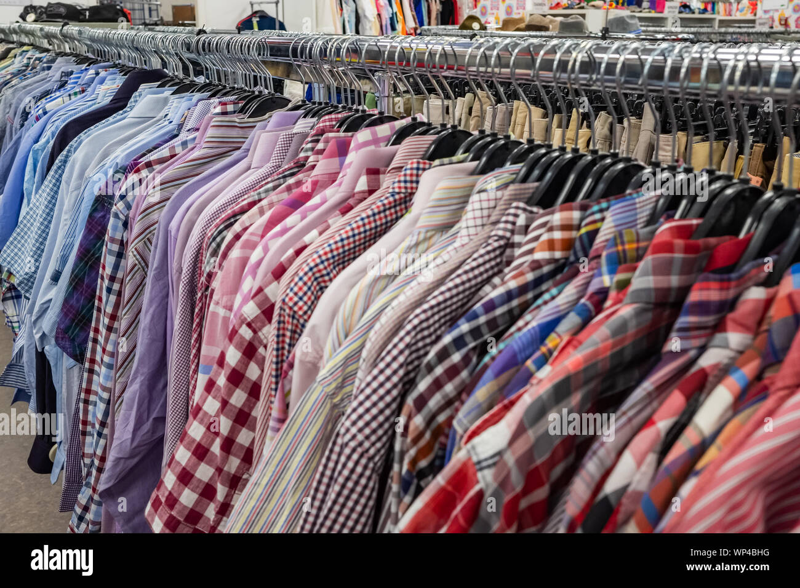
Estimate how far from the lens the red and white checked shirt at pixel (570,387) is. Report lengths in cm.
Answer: 117 centimetres
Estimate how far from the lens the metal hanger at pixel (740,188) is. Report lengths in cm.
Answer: 126 centimetres
